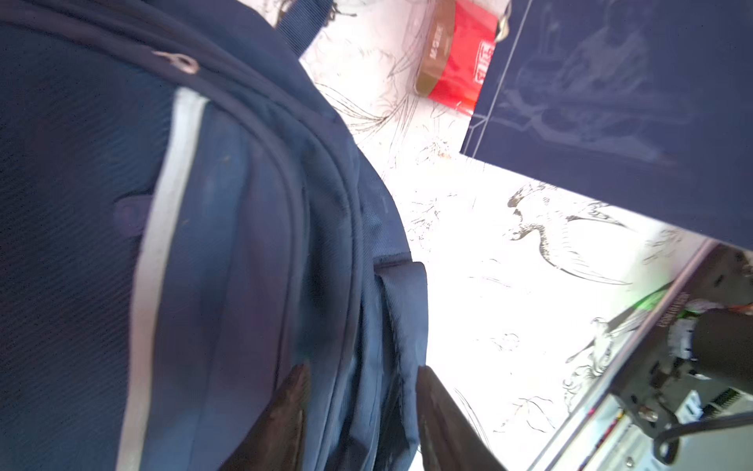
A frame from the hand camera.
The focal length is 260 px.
The bag seen at <202, 228> lies roughly eight centimetres from the fingertips.
The red packet lies roughly twenty-three centimetres from the fingertips.
